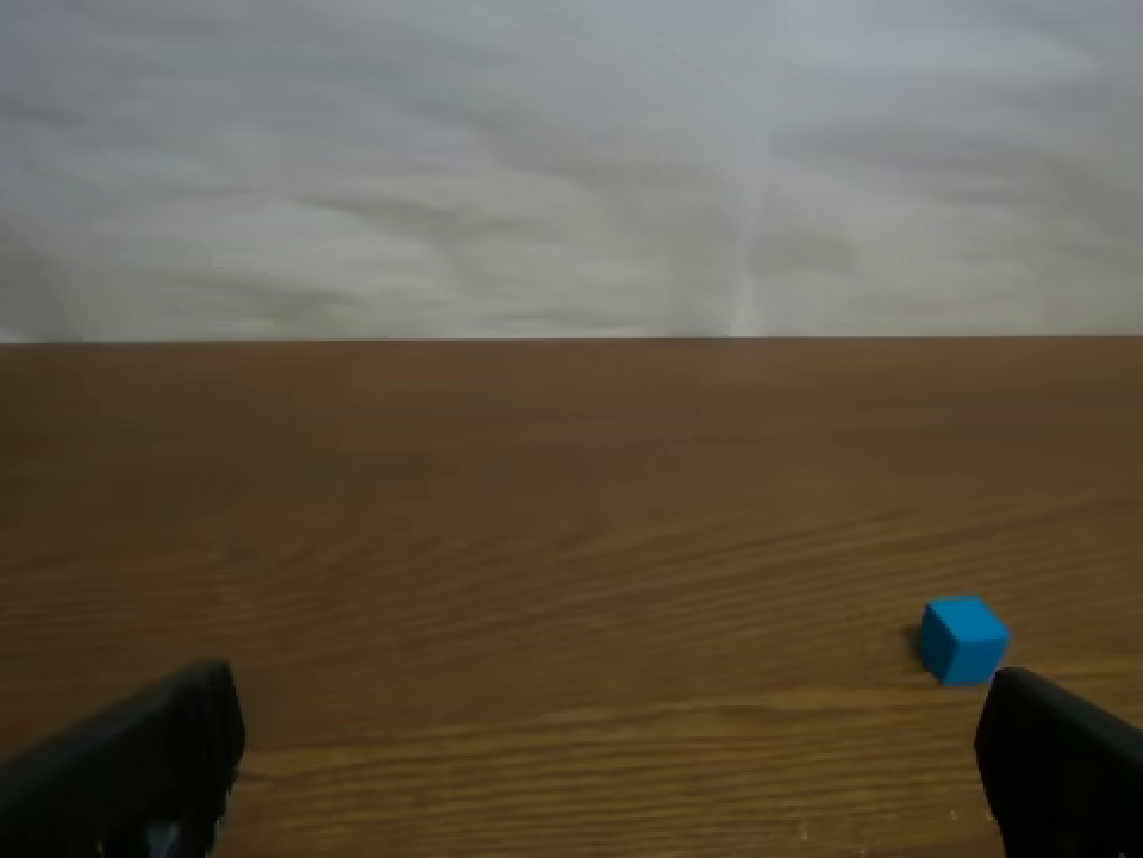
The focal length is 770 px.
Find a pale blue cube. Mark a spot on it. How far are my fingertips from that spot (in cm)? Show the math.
Where the fingertips would meet: at (601, 716), depth ≈ 9.6 cm
Pale blue cube: at (963, 635), depth ≈ 33.3 cm
Forward = object depth - fingertip depth = 33.3 - 9.6 = 23.7 cm
Right of the fingertips ≈ 15.7 cm
Down from the fingertips ≈ 5.3 cm
Total distance = √(forward² + right² + down²) = √(23.7² + 15.7² + 5.3²) = 28.9 cm
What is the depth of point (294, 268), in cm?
58.1
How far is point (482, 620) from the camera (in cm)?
35.6
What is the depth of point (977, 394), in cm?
61.5
